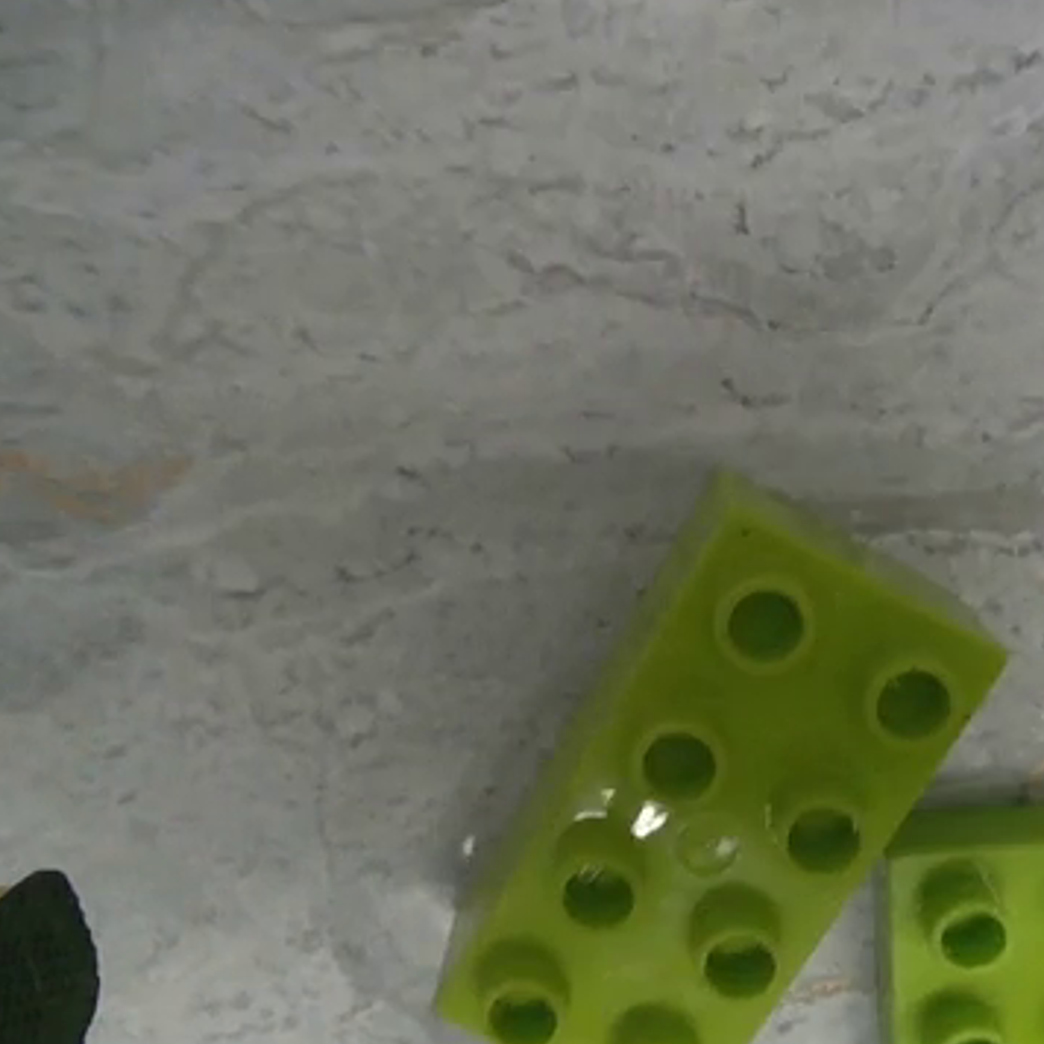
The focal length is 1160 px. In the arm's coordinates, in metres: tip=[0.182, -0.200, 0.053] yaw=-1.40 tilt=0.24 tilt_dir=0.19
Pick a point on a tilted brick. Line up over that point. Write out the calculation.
Tilted brick: at (725, 799)
Spot straight below the gripper: (638, 829)
Gap right in the picture ≈ 0.009 m
Gap up in the picture ≈ 0.003 m
Picture right, in the arm's axes = (cos(yaw), sin(yaw)) = (cos(-1.40), sin(-1.40)) = (0.170, -0.985)
Picture up, in the arm's axes = (-sin(yaw), cos(yaw)) = (0.985, 0.170)
Move = gap right * picture right + gap up * picture up = 0.009 * (0.170, -0.985) + 0.003 * (0.985, 0.170) = (0.004, -0.008) m
New position = tip + move = (0.182, -0.200) + (0.004, -0.008) = (0.186, -0.208) m
Distance to move = sqrt(0.004^2 + (-0.008)^2) = 0.009 m
Lined up already (within 0.02 m)? 0.009 < 0.02, so yes
